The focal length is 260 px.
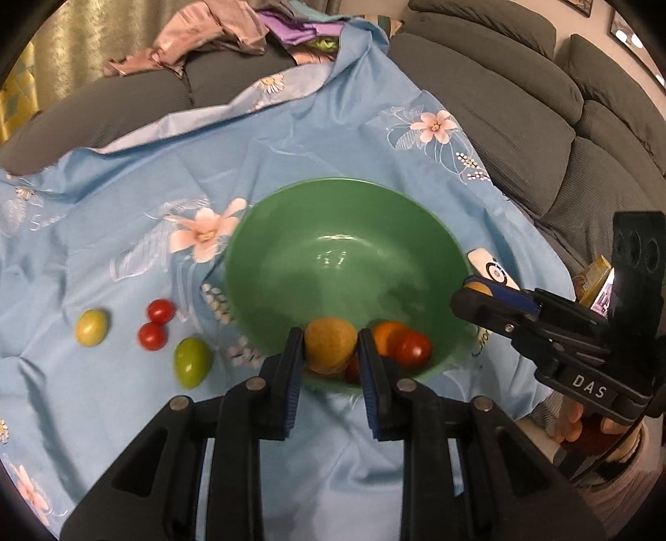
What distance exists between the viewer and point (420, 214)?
250 mm

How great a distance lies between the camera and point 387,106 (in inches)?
21.60

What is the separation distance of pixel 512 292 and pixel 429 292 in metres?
0.12

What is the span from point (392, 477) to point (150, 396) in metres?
0.22

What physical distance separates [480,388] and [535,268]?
0.999 feet

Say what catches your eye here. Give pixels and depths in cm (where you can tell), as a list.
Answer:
- yellow-green fruit [91,327]
- green bowl [291,249]: 26.9 cm
- brown round fruit [330,344]: 10.6 cm
- green fruit [192,361]: 17.4 cm
- blue floral cloth [124,199]: 29.6 cm
- grey sofa [520,112]: 47.4 cm

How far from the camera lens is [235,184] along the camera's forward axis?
33.1cm

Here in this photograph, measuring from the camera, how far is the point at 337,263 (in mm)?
281

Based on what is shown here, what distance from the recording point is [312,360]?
106 millimetres

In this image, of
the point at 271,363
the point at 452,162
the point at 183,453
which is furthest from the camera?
the point at 452,162

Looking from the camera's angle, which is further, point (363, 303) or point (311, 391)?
point (363, 303)

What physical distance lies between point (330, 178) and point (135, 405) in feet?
0.99

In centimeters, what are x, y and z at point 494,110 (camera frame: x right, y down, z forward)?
(43.9, -44.5, 49.2)

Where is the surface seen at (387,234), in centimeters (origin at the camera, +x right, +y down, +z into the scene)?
(6.2, -4.3, 29.1)

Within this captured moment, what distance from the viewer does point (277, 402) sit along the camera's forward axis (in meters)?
0.07

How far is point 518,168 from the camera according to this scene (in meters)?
0.51

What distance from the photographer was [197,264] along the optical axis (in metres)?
0.22

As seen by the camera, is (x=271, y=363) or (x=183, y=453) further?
(x=271, y=363)
